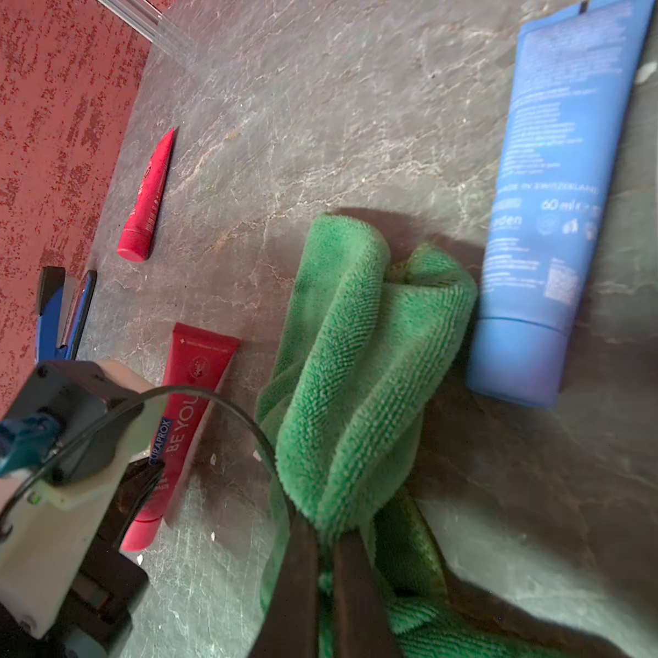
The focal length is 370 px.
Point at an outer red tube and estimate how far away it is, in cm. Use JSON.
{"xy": [134, 243], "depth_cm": 39.4}
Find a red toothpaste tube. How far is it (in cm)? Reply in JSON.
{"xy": [200, 350], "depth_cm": 24.1}
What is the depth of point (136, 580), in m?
0.164
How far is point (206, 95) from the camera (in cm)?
39.8
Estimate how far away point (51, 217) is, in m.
0.595
